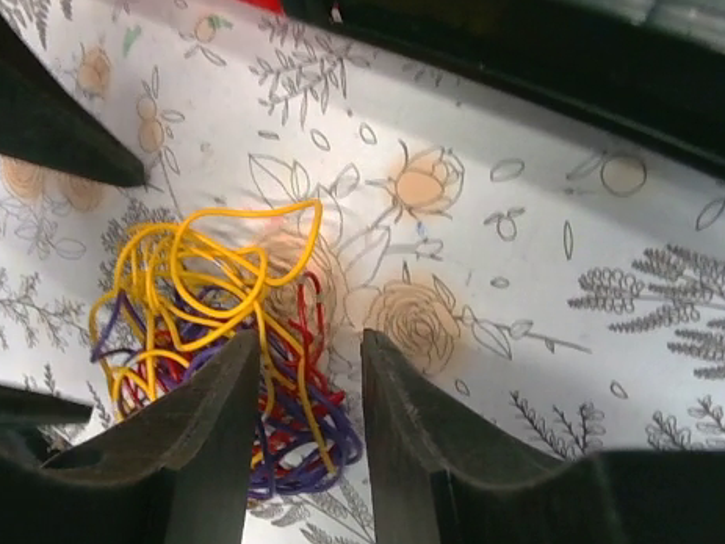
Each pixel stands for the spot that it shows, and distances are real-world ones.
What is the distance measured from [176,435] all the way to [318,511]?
0.122 metres

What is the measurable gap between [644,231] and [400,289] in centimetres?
6.1

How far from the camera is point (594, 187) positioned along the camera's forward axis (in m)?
0.141

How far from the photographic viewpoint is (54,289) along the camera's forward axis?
24.8 cm

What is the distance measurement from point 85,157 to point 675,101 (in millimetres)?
171

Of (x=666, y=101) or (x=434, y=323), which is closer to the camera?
(x=666, y=101)

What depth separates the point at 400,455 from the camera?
0.085 meters

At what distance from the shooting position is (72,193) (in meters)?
0.235

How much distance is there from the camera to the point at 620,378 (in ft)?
0.470

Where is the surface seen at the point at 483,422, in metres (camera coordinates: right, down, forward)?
(0.018, 0.022, 0.093)

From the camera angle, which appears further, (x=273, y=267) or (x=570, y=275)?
(x=273, y=267)

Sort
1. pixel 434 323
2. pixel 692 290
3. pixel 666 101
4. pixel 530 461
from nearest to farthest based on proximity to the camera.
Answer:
pixel 530 461
pixel 666 101
pixel 692 290
pixel 434 323

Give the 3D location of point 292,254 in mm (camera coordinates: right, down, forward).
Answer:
(-21, -5, 185)

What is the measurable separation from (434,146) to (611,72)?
6.0 centimetres

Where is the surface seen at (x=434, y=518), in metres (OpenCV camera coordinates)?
(0.007, 0.023, 0.059)

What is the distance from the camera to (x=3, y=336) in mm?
273

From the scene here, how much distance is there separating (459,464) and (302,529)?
139 millimetres

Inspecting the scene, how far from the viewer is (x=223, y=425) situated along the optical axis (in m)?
0.092

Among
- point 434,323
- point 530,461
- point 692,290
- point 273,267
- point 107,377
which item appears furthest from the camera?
point 107,377

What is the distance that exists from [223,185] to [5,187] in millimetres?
130

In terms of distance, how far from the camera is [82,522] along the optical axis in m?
0.045

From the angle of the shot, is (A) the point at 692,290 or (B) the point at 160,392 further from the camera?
(B) the point at 160,392

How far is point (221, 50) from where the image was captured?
0.620 ft
